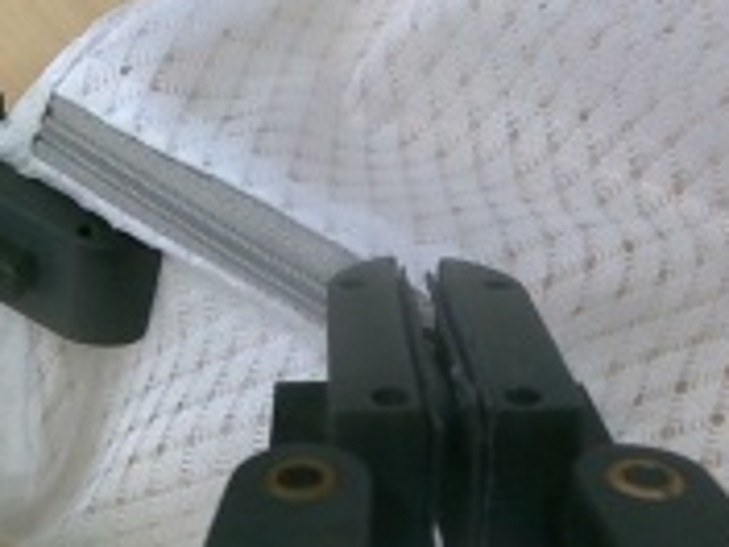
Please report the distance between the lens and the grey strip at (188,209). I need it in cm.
The depth is 11.1 cm.
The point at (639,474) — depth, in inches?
About 2.8 in from the camera.
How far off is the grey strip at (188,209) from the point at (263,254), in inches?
I'd say 0.4 in.
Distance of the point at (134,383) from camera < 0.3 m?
yes
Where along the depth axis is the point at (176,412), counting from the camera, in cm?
Roughly 13.4 cm.
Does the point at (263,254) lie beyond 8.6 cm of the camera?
yes
